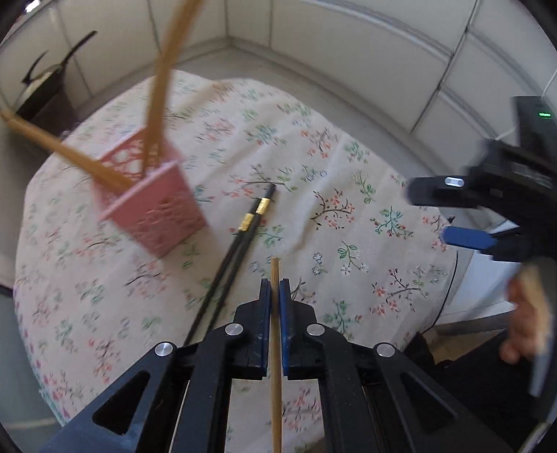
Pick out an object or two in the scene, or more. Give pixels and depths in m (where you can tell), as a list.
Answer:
- wooden chopstick [275, 343]
- pink perforated holder [157, 208]: 0.161 m
- floral tablecloth [349, 229]: 0.240 m

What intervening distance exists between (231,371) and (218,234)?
177 mm

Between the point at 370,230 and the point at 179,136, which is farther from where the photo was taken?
the point at 179,136

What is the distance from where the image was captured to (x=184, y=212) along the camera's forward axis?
0.19 metres

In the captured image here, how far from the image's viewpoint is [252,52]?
0.94 metres

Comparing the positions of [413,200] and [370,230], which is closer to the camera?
[413,200]

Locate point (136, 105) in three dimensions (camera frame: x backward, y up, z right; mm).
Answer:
(-317, 233, -270)

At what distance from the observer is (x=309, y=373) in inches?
2.48

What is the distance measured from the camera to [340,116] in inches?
28.47

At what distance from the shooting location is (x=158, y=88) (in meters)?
0.13

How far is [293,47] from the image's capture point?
71.4 cm

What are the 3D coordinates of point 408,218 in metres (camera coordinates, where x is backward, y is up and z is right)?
(-0.247, 0.011, 0.162)

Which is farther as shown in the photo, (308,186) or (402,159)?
(402,159)

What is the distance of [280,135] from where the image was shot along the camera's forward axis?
0.956ft

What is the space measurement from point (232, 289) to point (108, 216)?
12.9cm

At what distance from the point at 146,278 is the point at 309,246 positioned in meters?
0.17

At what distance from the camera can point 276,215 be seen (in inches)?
9.47

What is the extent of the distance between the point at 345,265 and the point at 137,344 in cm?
23.1
